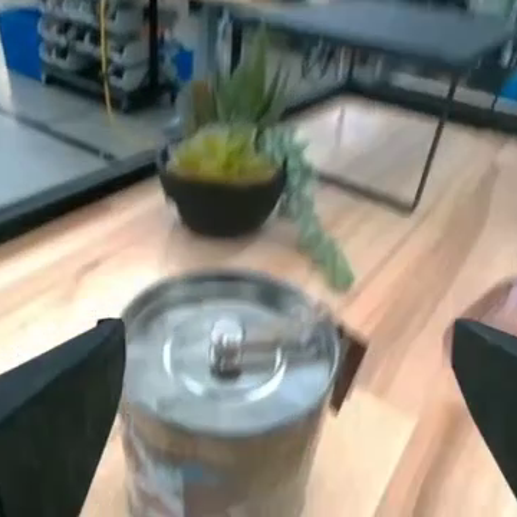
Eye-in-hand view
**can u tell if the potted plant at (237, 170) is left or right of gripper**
Confirmed: left.

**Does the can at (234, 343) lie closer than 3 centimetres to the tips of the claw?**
no

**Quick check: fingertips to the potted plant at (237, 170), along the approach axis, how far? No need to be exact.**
Approximately 23 centimetres.

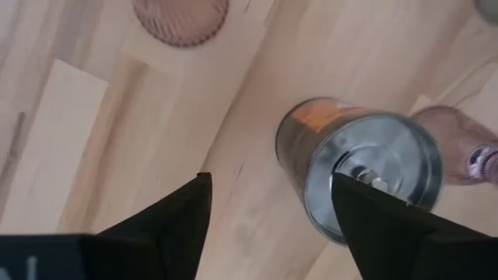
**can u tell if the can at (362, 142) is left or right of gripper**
Confirmed: right.

